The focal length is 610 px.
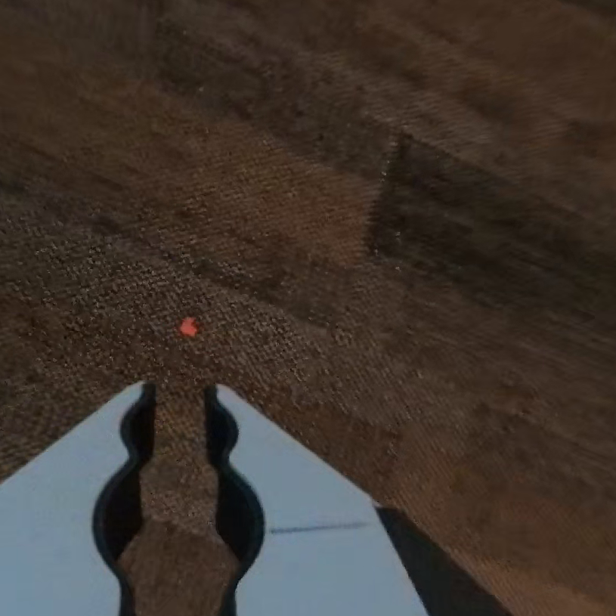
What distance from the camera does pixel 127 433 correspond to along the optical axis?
108 millimetres

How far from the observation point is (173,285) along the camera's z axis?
2.059ft

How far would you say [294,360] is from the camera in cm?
64.9

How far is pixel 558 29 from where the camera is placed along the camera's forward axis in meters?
0.871

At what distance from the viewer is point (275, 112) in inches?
28.47

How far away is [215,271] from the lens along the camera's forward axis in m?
0.647
